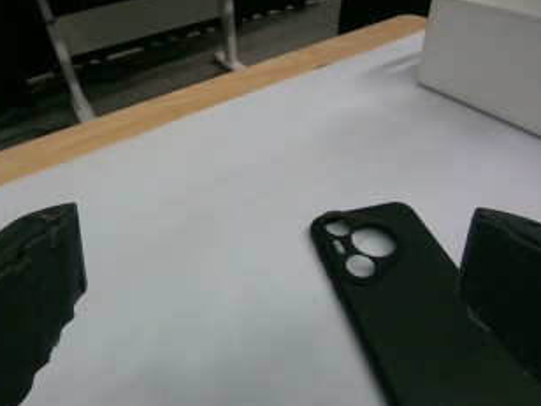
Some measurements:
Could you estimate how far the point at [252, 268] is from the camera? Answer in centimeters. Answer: around 25.3 centimeters
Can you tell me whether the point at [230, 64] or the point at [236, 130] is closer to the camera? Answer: the point at [236, 130]
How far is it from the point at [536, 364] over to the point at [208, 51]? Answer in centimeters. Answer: around 217.9 centimeters
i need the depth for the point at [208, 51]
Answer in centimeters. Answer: around 204.4 centimeters
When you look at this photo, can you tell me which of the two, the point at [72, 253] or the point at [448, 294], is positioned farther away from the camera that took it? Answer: the point at [448, 294]
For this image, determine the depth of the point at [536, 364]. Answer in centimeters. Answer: around 7.7 centimeters
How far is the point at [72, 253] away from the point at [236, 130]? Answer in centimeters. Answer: around 30.3 centimeters
